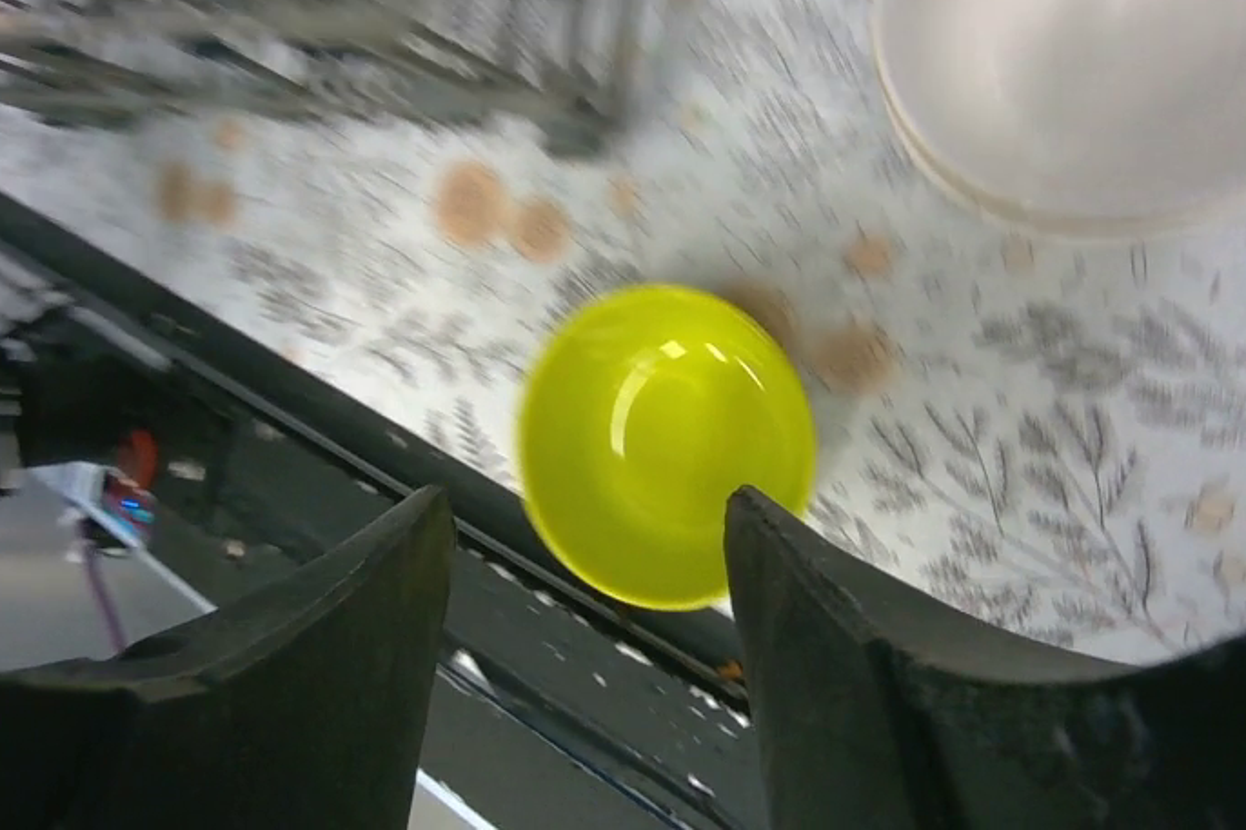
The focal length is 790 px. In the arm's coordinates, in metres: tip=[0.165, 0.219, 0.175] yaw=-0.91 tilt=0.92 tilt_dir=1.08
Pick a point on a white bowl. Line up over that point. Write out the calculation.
White bowl: pixel (1114, 89)
Spot straight below the gripper: (785, 432)
Error right in the picture ≈ 0.098 m
Error up in the picture ≈ 0.109 m
Picture right, in the arm's axes = (cos(yaw), sin(yaw)) = (cos(-0.91), sin(-0.91)) = (0.614, -0.790)
Picture up, in the arm's axes = (-sin(yaw), cos(yaw)) = (0.790, 0.614)
Move = error right * picture right + error up * picture up = 0.098 * (0.614, -0.790) + 0.109 * (0.790, 0.614) = (0.146, -0.010) m
New position = tip + move = (0.165, 0.219) + (0.146, -0.010) = (0.311, 0.209) m
Length of the move = sqrt(0.146^2 + (-0.010)^2) = 0.146 m
Lined up before moving (within 0.02 m)? 0.146 >= 0.02, so no
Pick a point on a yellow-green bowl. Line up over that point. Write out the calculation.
Yellow-green bowl: pixel (665, 420)
Spot straight below the gripper: (785, 432)
Error right in the picture ≈ -0.054 m
Error up in the picture ≈ 0.001 m
Picture right, in the arm's axes = (cos(yaw), sin(yaw)) = (cos(-0.91), sin(-0.91)) = (0.614, -0.790)
Picture up, in the arm's axes = (-sin(yaw), cos(yaw)) = (0.790, 0.614)
Move = error right * picture right + error up * picture up = -0.054 * (0.614, -0.790) + 0.001 * (0.790, 0.614) = (-0.032, 0.043) m
New position = tip + move = (0.165, 0.219) + (-0.032, 0.043) = (0.133, 0.262) m
Length of the move = sqrt((-0.032)^2 + 0.043^2) = 0.054 m
Lined up before moving (within 0.02 m)? 0.054 >= 0.02, so no
